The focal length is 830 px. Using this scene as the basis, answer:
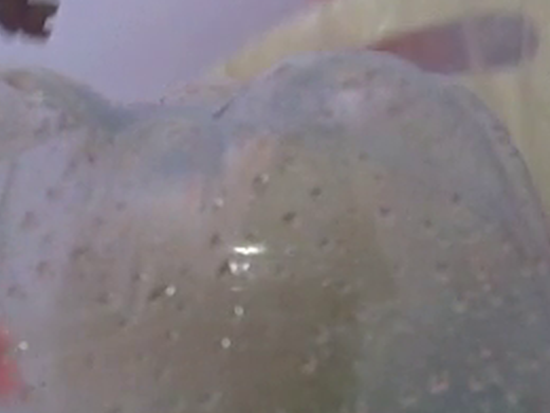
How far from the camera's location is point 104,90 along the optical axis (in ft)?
1.405

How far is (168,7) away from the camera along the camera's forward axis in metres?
0.404

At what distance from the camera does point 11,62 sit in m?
0.410

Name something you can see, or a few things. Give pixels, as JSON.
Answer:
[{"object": "clear bottle", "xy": [191, 411]}]

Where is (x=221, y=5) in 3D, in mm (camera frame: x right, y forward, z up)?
(-27, 407, 99)

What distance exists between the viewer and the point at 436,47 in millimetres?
356

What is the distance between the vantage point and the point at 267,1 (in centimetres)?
40.9

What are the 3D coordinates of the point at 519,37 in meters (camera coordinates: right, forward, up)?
(0.097, 0.344, 0.068)

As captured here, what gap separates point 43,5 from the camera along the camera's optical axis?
1.289ft

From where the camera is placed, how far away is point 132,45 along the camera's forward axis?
41.4cm

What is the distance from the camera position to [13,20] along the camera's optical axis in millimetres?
395
